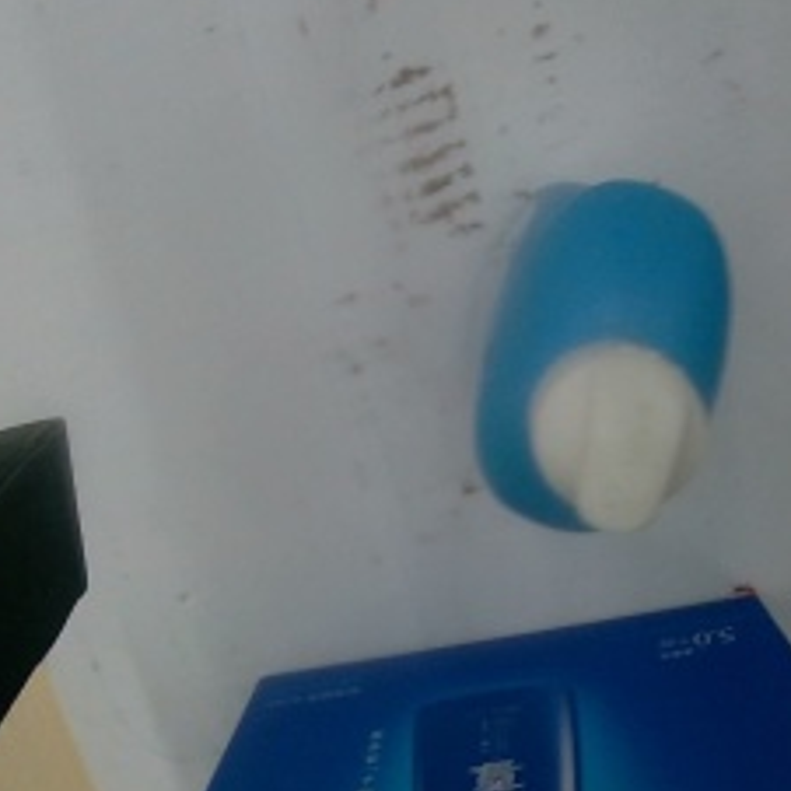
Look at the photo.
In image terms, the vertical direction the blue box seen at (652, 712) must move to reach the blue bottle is up.
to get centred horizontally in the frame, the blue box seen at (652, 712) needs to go left.
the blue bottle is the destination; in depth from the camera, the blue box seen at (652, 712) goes closer
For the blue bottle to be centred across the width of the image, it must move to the left.
